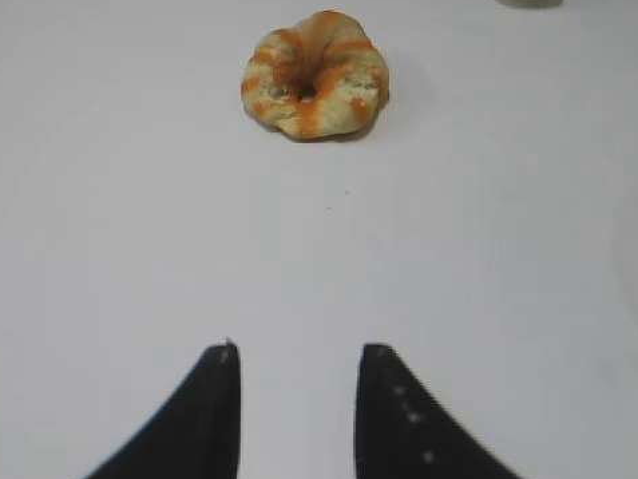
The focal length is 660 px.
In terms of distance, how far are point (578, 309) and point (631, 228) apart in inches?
2.83

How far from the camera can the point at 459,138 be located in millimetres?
449

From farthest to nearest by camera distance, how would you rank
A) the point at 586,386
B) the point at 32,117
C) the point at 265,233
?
the point at 32,117 → the point at 265,233 → the point at 586,386

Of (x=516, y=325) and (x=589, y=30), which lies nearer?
(x=516, y=325)

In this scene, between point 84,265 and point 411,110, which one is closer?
point 84,265

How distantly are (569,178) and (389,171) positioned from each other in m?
0.112

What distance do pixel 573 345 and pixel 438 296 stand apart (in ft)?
0.237

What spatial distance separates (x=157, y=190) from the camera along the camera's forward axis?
41.6 centimetres

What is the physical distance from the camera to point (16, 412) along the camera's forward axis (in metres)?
0.326

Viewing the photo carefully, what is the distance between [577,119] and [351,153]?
0.518 ft

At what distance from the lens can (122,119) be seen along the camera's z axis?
1.496 feet

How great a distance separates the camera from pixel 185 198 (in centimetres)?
41.3

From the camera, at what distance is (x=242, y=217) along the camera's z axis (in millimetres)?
404

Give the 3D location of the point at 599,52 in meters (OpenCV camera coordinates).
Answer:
(0.210, -0.140, 0.506)

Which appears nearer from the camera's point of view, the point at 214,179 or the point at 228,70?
the point at 214,179

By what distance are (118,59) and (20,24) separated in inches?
3.95

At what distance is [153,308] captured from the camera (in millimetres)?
364

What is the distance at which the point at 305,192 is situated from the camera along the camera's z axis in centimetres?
41.7

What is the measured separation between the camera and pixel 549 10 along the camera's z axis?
1.768 ft

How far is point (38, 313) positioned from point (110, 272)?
45 millimetres

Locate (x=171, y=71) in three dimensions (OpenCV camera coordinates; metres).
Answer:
(-0.111, -0.127, 0.490)

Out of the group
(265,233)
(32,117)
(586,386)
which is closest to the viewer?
(586,386)

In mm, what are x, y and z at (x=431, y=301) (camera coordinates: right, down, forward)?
(62, 34, 370)
